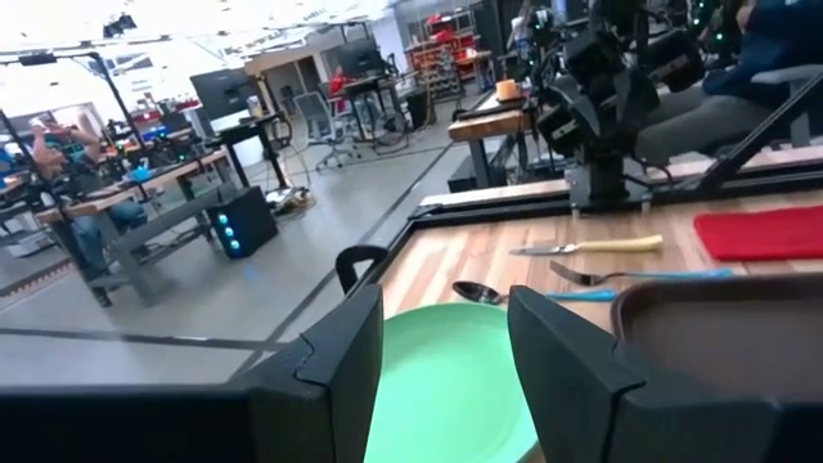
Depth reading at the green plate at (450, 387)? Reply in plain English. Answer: The camera is 17.2 inches from the green plate at (450, 387).
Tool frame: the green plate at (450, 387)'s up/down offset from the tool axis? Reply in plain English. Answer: It's 9.7 inches down.
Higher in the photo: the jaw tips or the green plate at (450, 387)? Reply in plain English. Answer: In the photo, the jaw tips appear higher than the green plate at (450, 387).
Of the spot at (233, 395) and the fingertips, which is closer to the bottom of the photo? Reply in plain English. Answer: The spot at (233, 395) is nearer the bottom of the photo than the fingertips.
